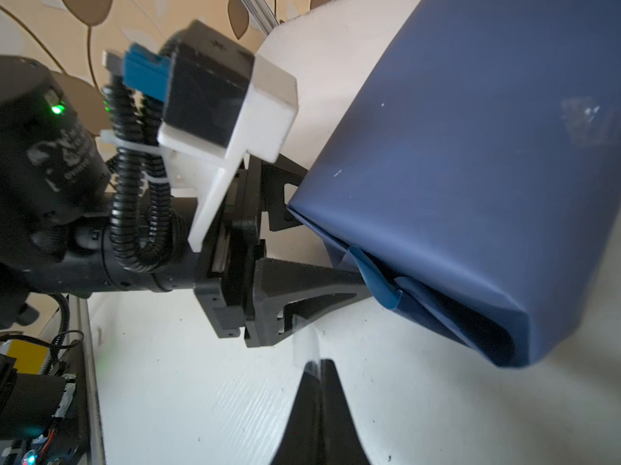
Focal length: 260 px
Which one is more in the foreground, point (73, 71) or point (224, 71)? Answer: point (224, 71)
Is point (76, 359) out past 0.24m from the camera? True or false? Answer: true
Point (323, 419) and point (224, 71): distance? Answer: 0.108m
If I'm looking through this camera, how far away is point (323, 419)? Answer: 0.070m
Distance of point (420, 351) from camera < 0.3m? True or false? Answer: true
